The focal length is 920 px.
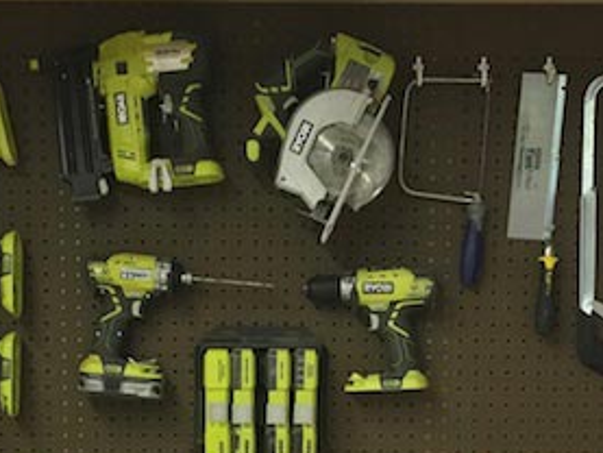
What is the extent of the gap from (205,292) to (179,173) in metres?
0.20

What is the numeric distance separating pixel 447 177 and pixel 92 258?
1.85 ft

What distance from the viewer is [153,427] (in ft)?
4.75

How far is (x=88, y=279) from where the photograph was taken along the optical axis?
1.42 meters

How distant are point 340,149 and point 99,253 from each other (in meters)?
0.41

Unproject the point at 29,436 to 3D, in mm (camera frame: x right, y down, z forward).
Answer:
(-428, 330, 1437)

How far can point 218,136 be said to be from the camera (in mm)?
1420

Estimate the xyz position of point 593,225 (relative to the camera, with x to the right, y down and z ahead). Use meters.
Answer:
(0.44, 0.00, 1.42)

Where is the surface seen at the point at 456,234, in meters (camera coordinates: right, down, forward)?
(0.24, 0.01, 1.44)

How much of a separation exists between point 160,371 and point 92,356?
106 millimetres

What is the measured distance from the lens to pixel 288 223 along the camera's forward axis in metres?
1.43

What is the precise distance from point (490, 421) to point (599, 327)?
22 cm

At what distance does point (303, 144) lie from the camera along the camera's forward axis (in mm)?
1329

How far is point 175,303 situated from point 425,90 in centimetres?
51

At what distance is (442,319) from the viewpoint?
1447 millimetres

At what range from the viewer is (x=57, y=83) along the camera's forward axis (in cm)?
139

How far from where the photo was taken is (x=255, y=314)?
144 centimetres

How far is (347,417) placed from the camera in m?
1.46
